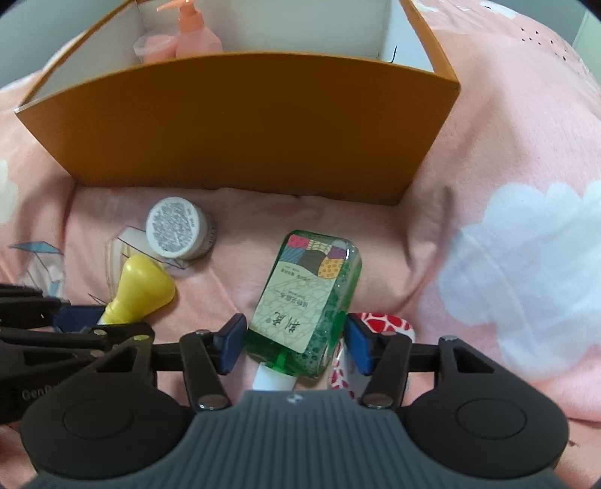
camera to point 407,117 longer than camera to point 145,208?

Nope.

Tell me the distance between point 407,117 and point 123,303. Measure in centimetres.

19.6

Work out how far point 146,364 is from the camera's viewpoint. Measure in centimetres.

6.8

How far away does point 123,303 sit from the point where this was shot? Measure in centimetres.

15.4

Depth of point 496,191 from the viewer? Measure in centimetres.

12.1

